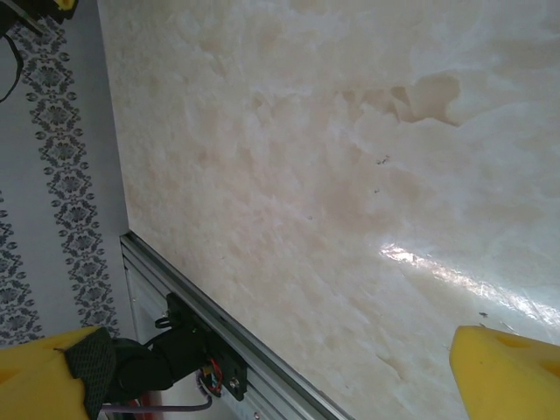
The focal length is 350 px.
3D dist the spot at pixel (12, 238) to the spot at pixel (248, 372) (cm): 45.9
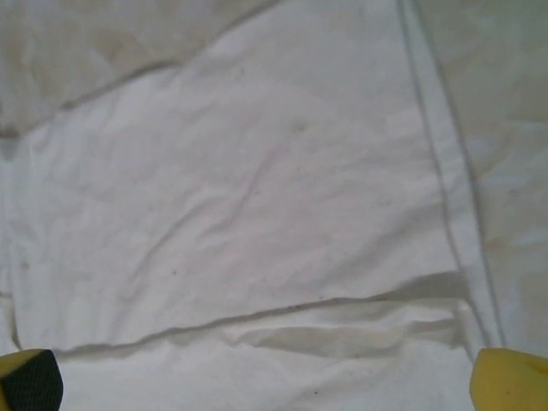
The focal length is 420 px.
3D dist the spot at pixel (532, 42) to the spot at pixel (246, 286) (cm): 22.3
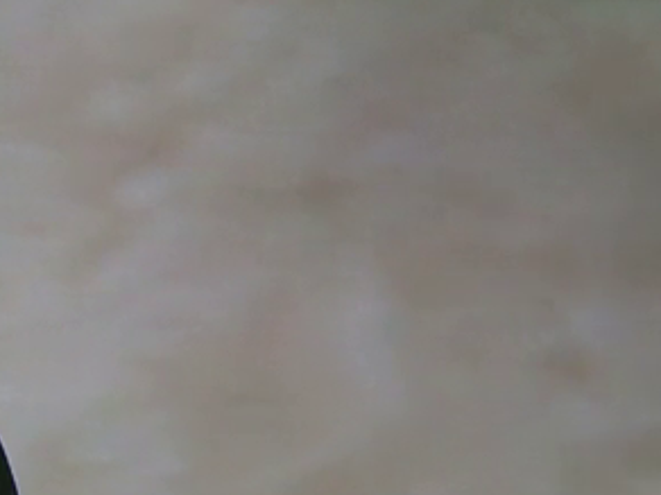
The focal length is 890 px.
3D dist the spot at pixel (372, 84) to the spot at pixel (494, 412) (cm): 9.3
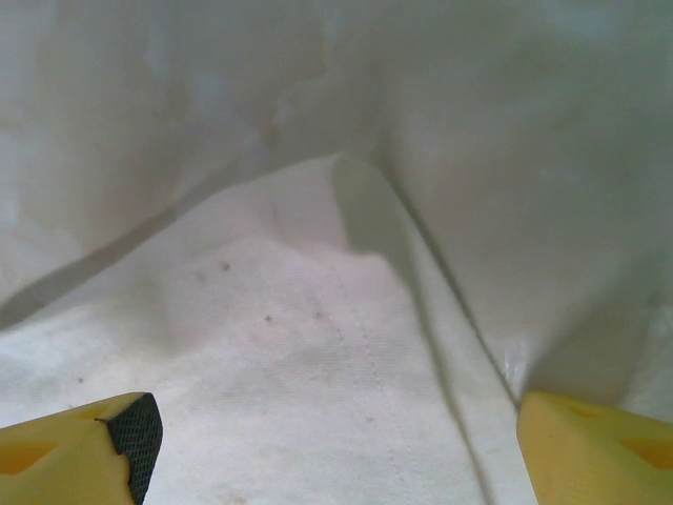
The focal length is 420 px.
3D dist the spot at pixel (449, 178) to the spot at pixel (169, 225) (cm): 6.2
